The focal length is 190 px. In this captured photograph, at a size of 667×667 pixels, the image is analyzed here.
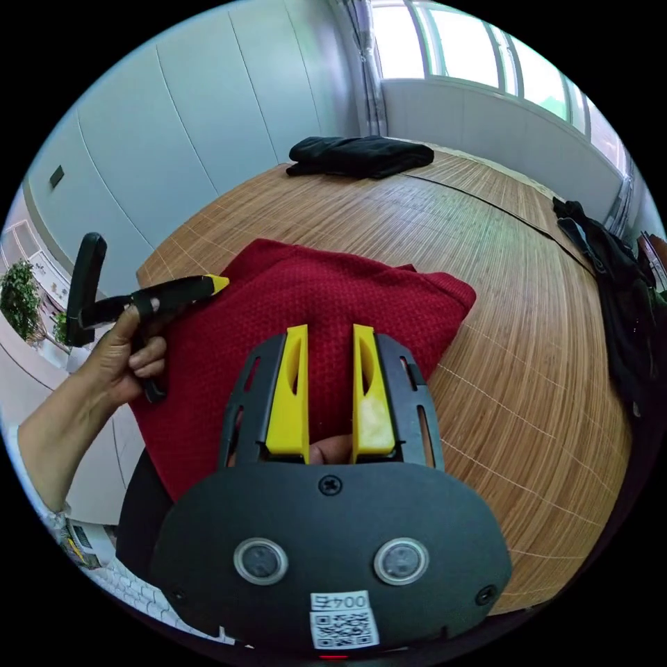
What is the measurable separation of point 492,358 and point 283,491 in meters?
0.275

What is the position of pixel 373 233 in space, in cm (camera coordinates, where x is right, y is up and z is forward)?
(8.0, 20.9, 35.0)

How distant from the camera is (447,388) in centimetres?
20.0

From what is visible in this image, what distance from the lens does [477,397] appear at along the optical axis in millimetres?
186

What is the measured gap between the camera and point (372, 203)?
414 mm

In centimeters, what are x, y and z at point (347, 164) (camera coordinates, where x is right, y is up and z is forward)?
(4.8, 61.0, 51.5)

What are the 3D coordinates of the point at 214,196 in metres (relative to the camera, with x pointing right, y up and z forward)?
(-0.938, 1.113, 1.100)

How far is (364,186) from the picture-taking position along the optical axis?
1.558ft

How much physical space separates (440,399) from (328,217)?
0.436 meters

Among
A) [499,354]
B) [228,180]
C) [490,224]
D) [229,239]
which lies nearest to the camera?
[499,354]

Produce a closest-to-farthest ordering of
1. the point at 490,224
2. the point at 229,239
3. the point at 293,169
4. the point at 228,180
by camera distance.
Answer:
the point at 490,224
the point at 229,239
the point at 293,169
the point at 228,180

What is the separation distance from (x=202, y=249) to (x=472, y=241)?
69.0 centimetres

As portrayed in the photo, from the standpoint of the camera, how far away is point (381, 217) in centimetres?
37.7

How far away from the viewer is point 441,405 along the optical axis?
19.2 cm

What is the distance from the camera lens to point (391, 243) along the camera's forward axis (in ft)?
1.073

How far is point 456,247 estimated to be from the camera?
0.297 metres

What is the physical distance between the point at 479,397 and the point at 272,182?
0.968 meters

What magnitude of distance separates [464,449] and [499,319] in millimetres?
191

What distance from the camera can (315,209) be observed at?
43.8 cm

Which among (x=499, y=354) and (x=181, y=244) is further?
(x=181, y=244)

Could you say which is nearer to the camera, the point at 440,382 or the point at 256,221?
the point at 440,382

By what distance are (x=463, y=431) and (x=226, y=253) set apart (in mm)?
571

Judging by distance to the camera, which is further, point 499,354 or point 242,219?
point 242,219
